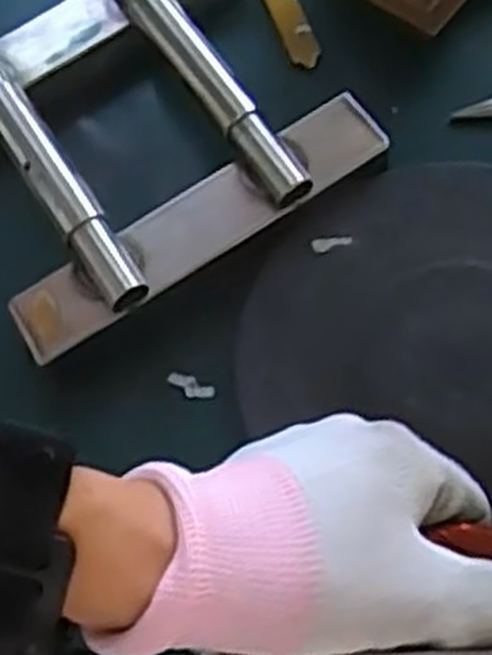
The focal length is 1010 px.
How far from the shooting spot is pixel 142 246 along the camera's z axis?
47.8 cm

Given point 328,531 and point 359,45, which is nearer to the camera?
point 328,531

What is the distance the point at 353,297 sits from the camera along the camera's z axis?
0.47 m

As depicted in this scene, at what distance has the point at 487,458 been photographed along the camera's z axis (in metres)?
0.43

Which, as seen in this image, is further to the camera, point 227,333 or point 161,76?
point 161,76

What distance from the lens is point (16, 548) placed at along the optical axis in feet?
0.85

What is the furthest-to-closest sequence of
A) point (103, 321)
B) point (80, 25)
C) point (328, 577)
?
1. point (80, 25)
2. point (103, 321)
3. point (328, 577)

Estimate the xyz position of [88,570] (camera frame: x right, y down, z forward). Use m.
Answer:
(-0.040, 0.061, 0.265)

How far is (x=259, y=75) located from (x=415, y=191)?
4.49 inches

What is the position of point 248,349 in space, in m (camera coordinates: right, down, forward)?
(0.001, 0.010, 0.473)

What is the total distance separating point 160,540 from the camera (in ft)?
0.89

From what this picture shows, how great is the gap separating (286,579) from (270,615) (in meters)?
0.01

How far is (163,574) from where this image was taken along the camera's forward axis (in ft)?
0.88

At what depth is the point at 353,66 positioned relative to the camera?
1.743 feet

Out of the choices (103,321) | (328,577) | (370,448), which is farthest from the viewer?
(103,321)

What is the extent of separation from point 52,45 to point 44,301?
0.476ft

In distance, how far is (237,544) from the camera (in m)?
0.28

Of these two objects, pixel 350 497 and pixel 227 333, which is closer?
pixel 350 497

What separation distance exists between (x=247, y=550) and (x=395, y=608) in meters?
0.04

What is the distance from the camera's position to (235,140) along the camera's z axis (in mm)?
472

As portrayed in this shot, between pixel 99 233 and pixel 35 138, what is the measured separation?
0.06m

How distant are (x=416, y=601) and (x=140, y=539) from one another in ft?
0.25

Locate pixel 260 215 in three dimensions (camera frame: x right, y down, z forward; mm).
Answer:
(7, -53, 477)
